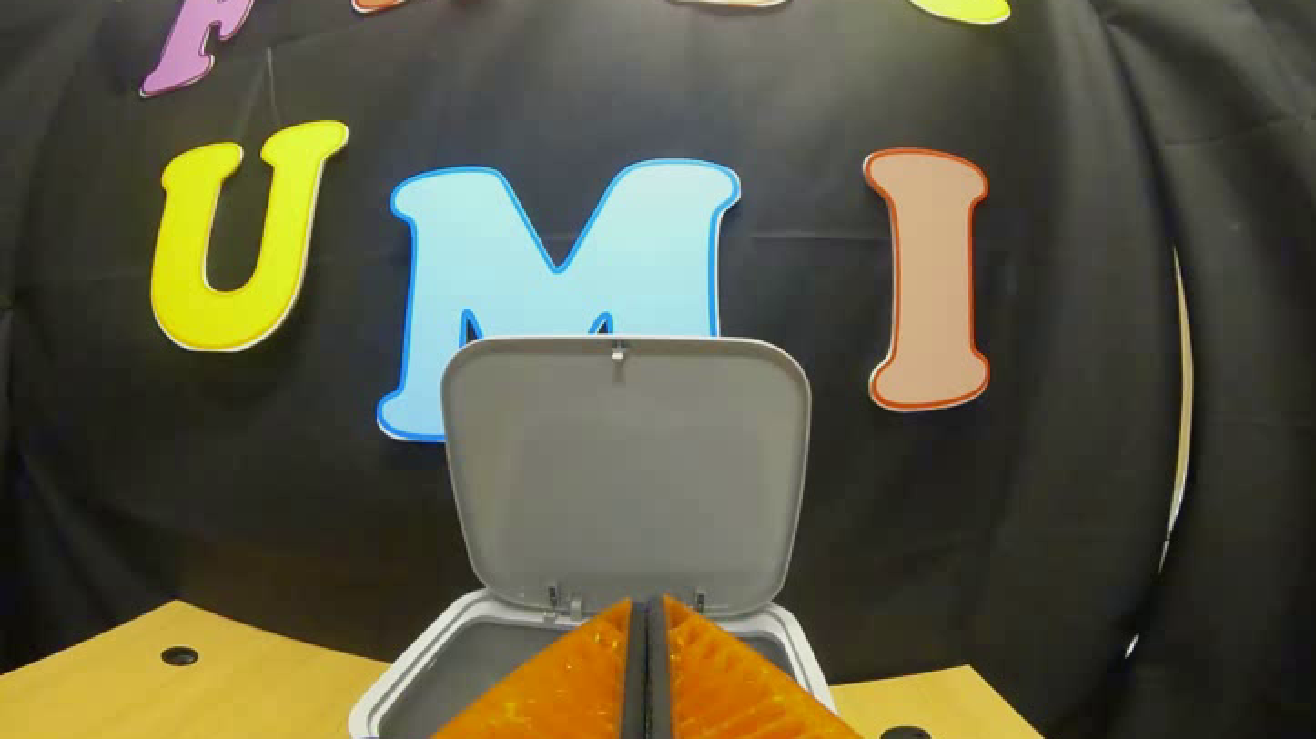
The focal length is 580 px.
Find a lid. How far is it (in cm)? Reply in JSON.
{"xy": [628, 441], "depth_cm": 32.6}
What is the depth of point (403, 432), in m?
0.540
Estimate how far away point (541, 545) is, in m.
0.341
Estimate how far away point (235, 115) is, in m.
0.572
